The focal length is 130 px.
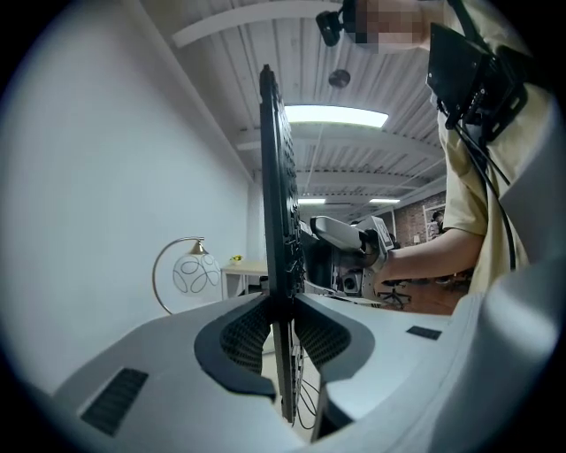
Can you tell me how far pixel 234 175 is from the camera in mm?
2281

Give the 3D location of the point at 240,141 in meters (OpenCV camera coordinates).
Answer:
(-0.687, -1.336, 1.877)

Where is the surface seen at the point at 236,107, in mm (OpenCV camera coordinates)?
(-652, -1643, 1456)

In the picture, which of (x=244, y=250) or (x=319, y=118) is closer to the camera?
(x=319, y=118)

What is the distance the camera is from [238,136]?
1.889 metres

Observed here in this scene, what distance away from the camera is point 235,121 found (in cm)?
172.1

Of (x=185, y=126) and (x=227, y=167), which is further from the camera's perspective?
(x=227, y=167)

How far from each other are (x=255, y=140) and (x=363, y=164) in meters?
2.781

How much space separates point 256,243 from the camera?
3035 millimetres

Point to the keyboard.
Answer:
(275, 178)

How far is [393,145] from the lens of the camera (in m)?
1.823

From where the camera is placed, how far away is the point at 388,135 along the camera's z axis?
1816 mm

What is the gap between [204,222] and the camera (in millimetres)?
1458

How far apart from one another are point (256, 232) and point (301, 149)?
6.786 feet

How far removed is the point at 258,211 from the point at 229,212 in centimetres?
106.5

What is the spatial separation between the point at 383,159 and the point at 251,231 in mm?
3701

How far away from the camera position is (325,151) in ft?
8.471

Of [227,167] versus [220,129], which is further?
[227,167]
